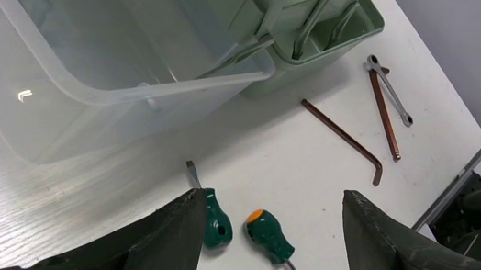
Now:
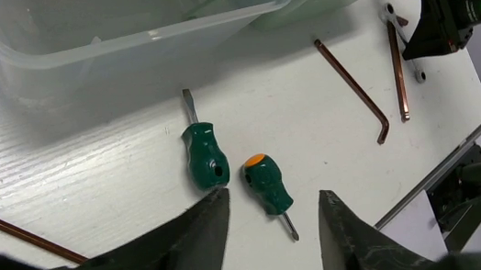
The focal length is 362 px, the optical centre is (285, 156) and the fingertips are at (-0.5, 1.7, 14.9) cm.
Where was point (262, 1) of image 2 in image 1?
[252, 71]
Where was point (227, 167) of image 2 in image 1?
[229, 226]
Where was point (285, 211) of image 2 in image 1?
[288, 259]
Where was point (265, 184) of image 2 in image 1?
[266, 236]
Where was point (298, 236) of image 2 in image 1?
out of view
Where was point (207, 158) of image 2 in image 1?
[211, 220]
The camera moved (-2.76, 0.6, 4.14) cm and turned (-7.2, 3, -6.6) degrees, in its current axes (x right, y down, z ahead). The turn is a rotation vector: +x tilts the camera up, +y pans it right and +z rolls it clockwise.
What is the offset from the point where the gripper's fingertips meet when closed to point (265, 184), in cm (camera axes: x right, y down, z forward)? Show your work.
Same point in image 1: (266, 236)
Lens distortion: small
With the camera's turn undone = (266, 236) rotated by (7.2, -3, 6.6) degrees = (241, 186)
Parallax in x = 241 - 265 = -24 px
Pixels from centre = 241 - 285 = -44 px
Depth = (focal length * move right - pixels from centre * move ahead) / parallax = (362 * (-2.76) - (-44) * 4.14) / (-24) = (-999.12 - (-182.16)) / (-24) = -816.96 / (-24) = 34.0 cm
Right of the camera = (x - centre x) * depth / focal length = (265 - 285) * 34.0 / 362 = -1.9 cm
Down from the camera = (y - centre y) * depth / focal length = (184 - 156) * 34.0 / 362 = 2.6 cm
Offset = (right, down, depth) - fingertips = (-1.9, 2.6, 34.0) - (-0.5, 1.7, 14.9) = (-1.4, 0.9, 19.1) cm
If I closed now, would that point be between the fingertips? no
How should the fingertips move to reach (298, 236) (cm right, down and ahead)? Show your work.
Same point in image 1: out of view, so can't triangulate
Depth ~ 37.0 cm
Right of the camera = (x - centre x) * depth / focal length = (298 - 285) * 37.0 / 362 = 1.3 cm
Down from the camera = (y - centre y) * depth / focal length = (236 - 156) * 37.0 / 362 = 8.2 cm
Offset = (right, down, depth) - fingertips = (1.3, 8.2, 37.0) - (-0.5, 1.7, 14.9) = (1.8, 6.5, 22.1) cm
If I closed now, would that point be between the fingertips? no
